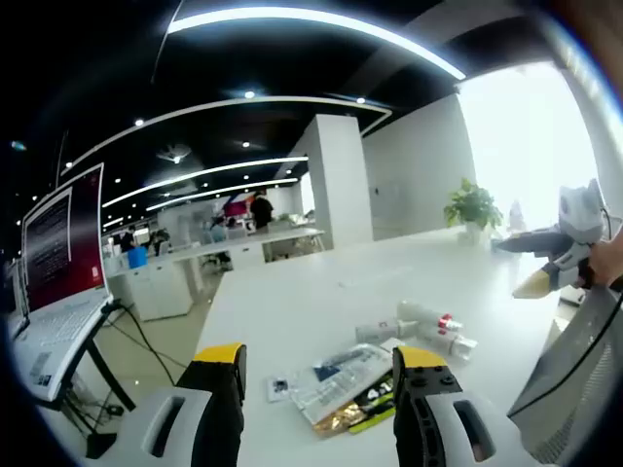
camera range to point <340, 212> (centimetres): 285.1
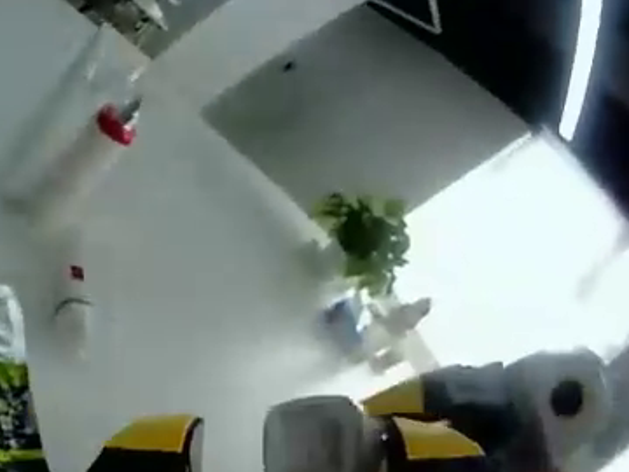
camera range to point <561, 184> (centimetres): 222.9
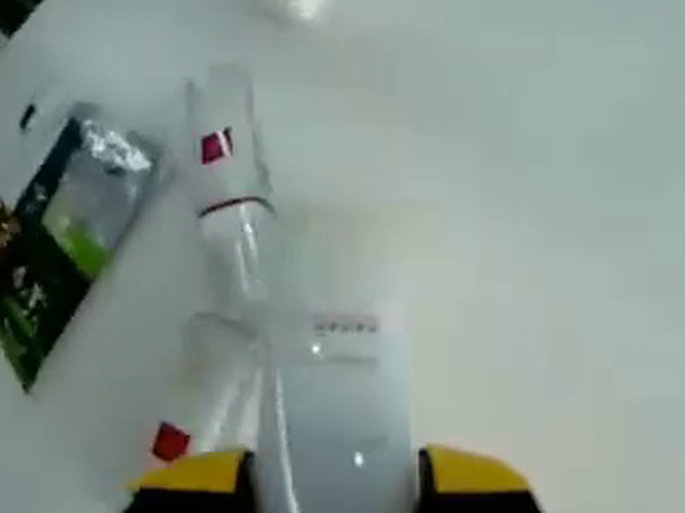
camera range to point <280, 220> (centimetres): 19.2
